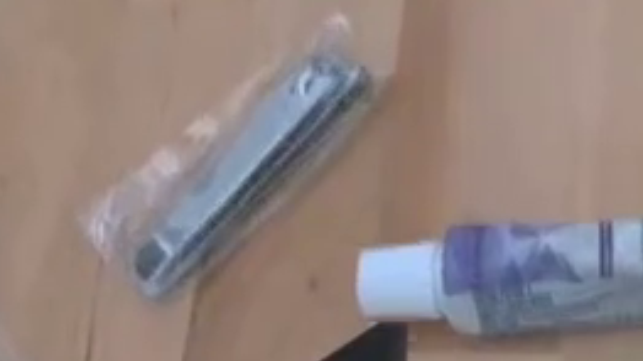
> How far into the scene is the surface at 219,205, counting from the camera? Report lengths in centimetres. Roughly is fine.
21 centimetres.
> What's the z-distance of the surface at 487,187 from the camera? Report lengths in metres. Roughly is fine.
0.20 metres.
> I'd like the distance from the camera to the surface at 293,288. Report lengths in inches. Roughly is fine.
8 inches.
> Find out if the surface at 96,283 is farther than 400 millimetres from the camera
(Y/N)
N.
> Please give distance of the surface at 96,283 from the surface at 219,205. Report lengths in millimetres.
39 millimetres.
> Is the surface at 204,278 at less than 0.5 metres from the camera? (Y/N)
Y.
